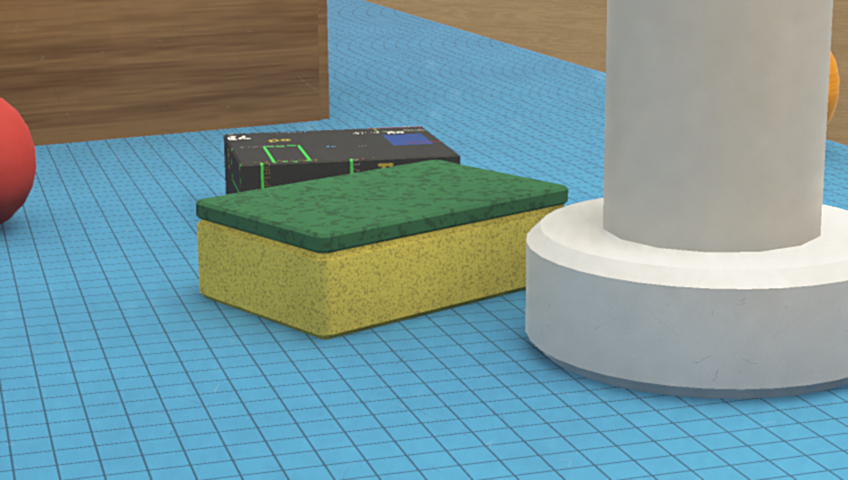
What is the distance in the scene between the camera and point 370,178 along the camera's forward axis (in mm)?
537

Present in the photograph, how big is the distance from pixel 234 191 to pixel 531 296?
20.4cm

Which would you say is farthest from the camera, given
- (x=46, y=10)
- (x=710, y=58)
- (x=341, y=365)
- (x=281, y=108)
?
(x=281, y=108)

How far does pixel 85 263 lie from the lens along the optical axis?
0.558m

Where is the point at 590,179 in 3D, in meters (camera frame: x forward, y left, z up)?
(0.699, -0.074, 0.027)

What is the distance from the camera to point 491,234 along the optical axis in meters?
0.501

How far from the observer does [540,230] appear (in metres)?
0.450

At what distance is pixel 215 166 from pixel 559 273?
33.9 cm

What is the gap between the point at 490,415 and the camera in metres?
0.401

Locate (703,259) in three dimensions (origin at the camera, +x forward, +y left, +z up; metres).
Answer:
(0.415, -0.074, -0.005)

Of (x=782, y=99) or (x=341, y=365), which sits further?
(x=341, y=365)

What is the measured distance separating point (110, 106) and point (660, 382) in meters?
0.466

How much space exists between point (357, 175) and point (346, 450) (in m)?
0.180

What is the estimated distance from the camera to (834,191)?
26.35 inches

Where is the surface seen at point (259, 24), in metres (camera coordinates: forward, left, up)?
(0.836, 0.088, 0.115)

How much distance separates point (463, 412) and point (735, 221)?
0.295 ft

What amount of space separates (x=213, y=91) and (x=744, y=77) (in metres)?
0.465

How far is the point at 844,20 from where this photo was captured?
3.842 m

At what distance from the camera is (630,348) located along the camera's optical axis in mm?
413

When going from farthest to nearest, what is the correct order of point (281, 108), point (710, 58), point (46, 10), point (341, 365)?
point (281, 108) > point (46, 10) > point (341, 365) > point (710, 58)

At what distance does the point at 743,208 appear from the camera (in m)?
0.419

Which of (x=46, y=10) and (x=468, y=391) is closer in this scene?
(x=468, y=391)

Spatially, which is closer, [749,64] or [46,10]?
[749,64]
